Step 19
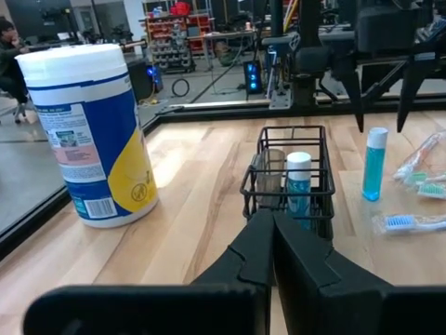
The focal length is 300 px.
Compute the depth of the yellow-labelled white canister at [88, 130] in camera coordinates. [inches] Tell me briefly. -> Its depth is about 13.8 in.
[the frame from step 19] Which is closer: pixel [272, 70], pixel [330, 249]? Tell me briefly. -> Pixel [330, 249], it seems.
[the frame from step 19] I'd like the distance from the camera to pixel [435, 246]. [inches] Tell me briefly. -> I'd estimate 12.0 in.
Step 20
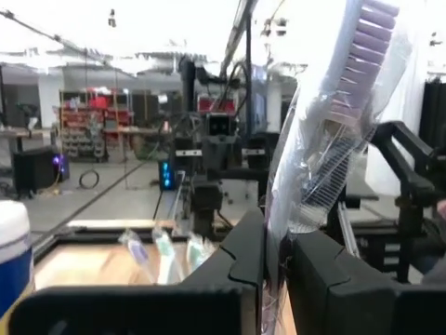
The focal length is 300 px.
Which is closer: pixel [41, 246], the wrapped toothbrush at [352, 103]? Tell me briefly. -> The wrapped toothbrush at [352, 103], it seems.
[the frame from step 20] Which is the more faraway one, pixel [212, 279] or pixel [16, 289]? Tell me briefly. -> Probably pixel [16, 289].
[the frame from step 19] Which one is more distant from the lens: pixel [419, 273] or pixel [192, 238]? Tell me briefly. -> Pixel [192, 238] sits farther back.
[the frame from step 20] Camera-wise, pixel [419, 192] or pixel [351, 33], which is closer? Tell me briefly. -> Pixel [351, 33] is nearer the lens.
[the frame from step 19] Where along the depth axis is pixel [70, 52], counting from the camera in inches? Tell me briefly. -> The depth is 13.0 in.
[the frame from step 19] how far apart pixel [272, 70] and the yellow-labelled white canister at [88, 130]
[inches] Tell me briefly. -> About 19.4 in apart.
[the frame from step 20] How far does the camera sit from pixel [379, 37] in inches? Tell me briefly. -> Depth: 2.9 in.
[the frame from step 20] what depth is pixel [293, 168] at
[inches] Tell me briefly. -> 3.2 in from the camera.
